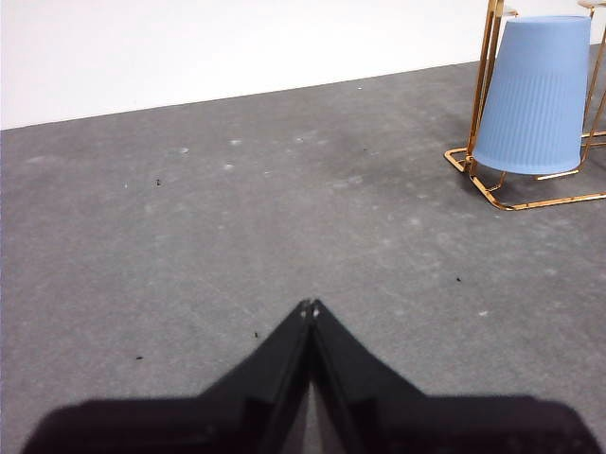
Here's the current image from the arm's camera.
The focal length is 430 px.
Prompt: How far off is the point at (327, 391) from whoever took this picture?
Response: 9.4 centimeters

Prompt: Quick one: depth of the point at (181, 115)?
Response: 63.6 centimeters

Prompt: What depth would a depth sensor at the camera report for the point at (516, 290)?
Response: 29.3 centimeters

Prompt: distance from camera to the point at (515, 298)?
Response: 28.7 centimeters

